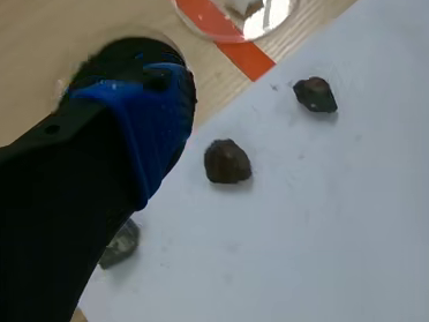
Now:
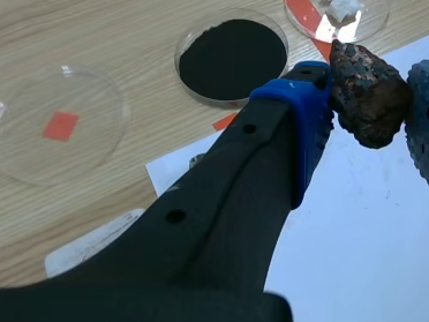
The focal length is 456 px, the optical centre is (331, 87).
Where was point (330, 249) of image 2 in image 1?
[284, 298]
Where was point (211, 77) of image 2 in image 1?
hidden
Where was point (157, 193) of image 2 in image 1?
hidden
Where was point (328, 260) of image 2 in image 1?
[284, 311]
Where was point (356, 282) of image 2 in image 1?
out of view
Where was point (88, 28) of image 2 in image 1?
out of view
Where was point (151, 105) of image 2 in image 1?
hidden
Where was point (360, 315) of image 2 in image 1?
out of view
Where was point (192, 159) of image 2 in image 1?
hidden
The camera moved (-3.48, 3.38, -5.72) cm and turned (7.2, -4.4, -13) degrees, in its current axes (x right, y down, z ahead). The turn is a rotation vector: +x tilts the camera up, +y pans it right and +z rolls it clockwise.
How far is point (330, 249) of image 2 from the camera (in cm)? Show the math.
In image 1: (284, 298)
Lens distortion: small
Corrected for the turn = (284, 298) rotated by (-7.2, 4.4, 13) degrees = (261, 356)
Shift in y = 356 - 249 = 107 px
Pixels from centre = 356 - 87 = 269 px
Depth = (focal length * move down - pixels from centre * move ahead) / shift = (456 * 3.38 - 269 * (-5.72)) / 107 = (1541.28 - (-1538.68)) / 107 = 3079.96 / 107 = 28.8 cm
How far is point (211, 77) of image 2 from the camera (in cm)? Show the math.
In image 1: hidden, so can't triangulate
Estimated depth ~ 34.5 cm
